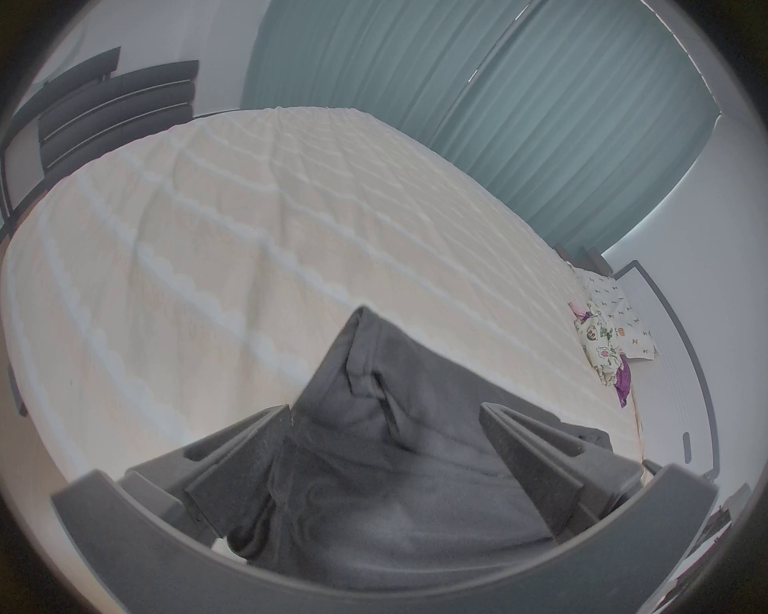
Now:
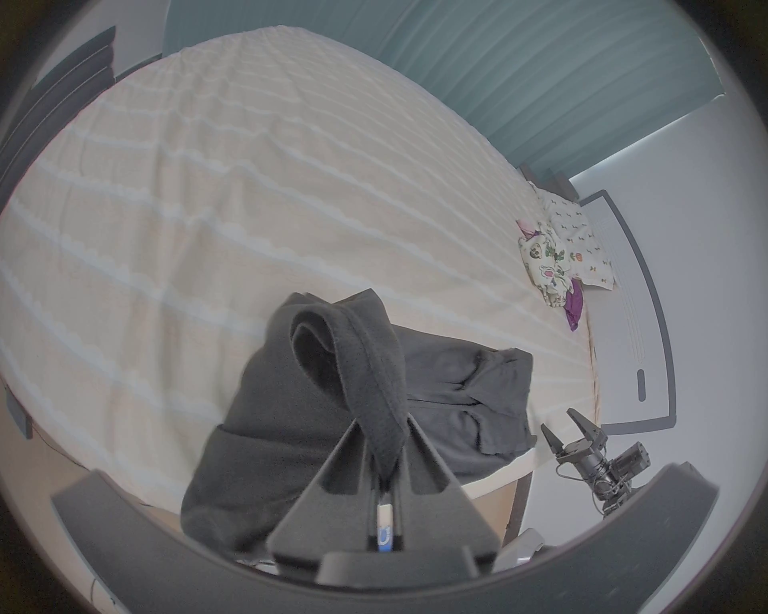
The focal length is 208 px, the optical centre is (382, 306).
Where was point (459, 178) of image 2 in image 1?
[524, 267]
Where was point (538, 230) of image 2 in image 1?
[588, 312]
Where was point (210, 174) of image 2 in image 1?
[348, 244]
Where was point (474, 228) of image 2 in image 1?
[545, 316]
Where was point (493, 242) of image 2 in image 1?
[559, 328]
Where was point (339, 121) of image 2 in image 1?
[435, 212]
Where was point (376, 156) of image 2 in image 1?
[469, 249]
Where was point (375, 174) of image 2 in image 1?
[474, 266]
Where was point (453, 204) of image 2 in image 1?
[528, 293]
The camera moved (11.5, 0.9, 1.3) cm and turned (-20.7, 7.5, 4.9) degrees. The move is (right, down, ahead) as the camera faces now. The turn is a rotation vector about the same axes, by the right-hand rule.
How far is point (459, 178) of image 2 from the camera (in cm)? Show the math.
In image 1: (524, 267)
Lens distortion: too large to triangulate
Estimated depth ≈ 45.7 cm
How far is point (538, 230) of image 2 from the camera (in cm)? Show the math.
In image 1: (588, 312)
Lens distortion: too large to triangulate
Estimated depth ≈ 58.3 cm
